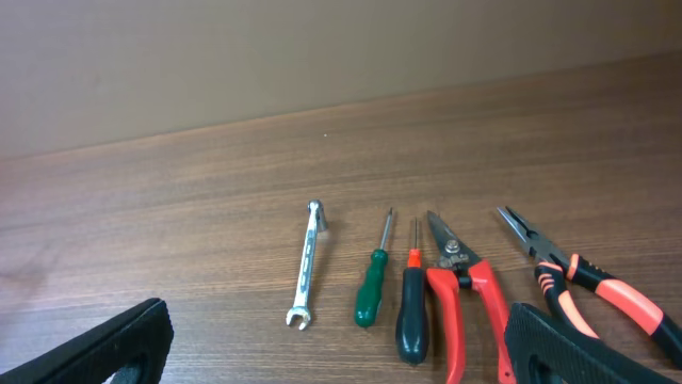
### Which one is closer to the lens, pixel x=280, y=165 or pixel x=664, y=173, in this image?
pixel x=664, y=173

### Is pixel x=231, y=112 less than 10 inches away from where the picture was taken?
no

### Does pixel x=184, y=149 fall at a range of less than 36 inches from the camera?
yes

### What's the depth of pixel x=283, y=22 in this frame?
20.9 inches

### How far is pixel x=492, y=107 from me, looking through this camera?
19.8 inches

